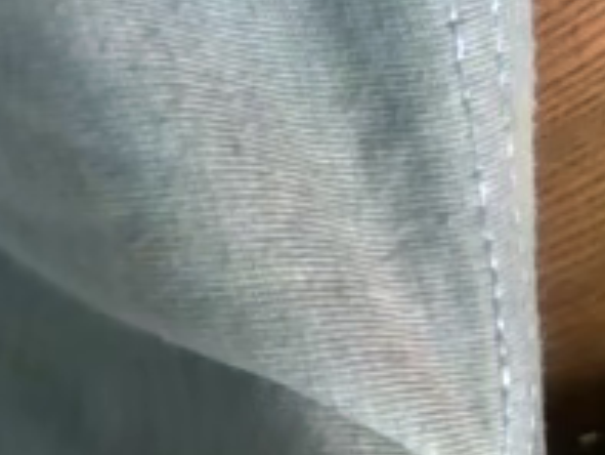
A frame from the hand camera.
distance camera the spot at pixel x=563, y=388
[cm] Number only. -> 18.2
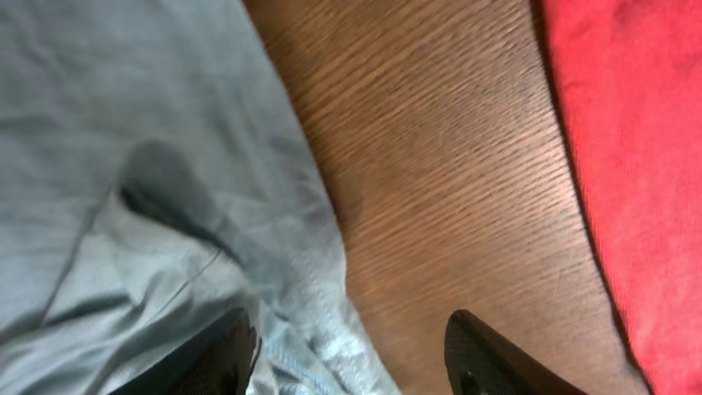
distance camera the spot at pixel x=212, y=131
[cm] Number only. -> 11.6
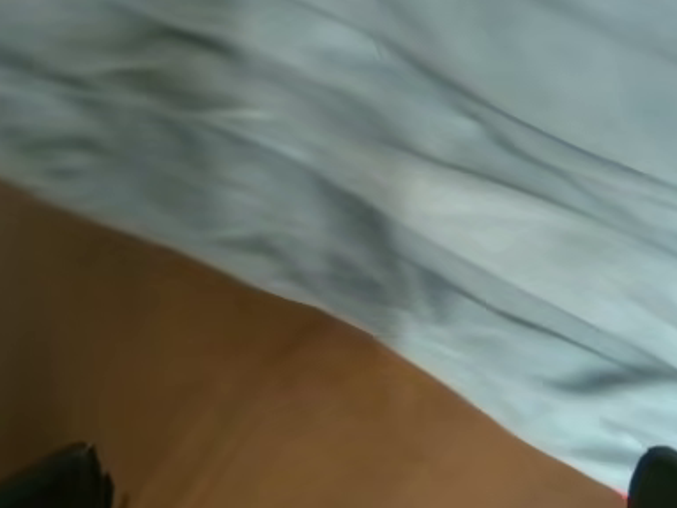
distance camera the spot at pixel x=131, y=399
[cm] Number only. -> 30.0
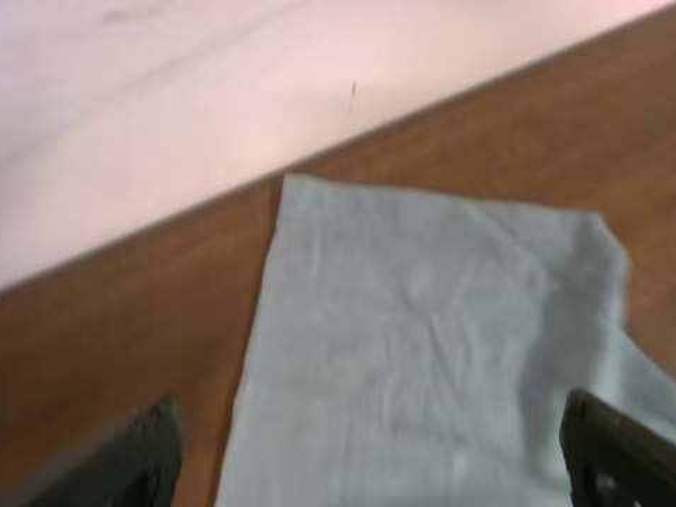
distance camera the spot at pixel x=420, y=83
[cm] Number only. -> 24.0
